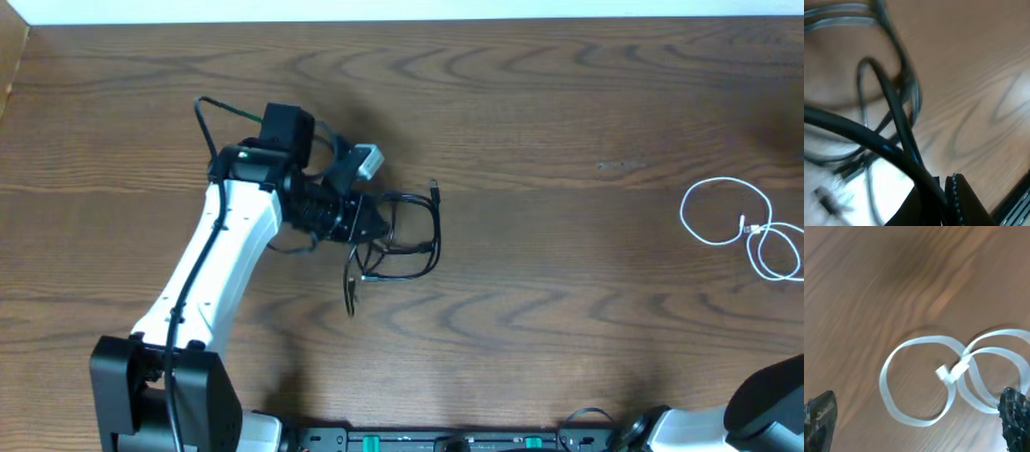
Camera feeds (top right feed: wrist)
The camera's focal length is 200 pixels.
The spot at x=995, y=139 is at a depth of 32.9 cm.
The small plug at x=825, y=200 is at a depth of 21.5 cm.
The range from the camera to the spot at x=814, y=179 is 20.7 cm.
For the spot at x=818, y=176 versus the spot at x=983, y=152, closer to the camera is the spot at x=818, y=176.
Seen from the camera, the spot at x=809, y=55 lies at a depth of 19.4 cm.
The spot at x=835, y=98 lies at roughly 20.7 cm from the camera.
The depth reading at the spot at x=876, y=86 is 22.5 cm.
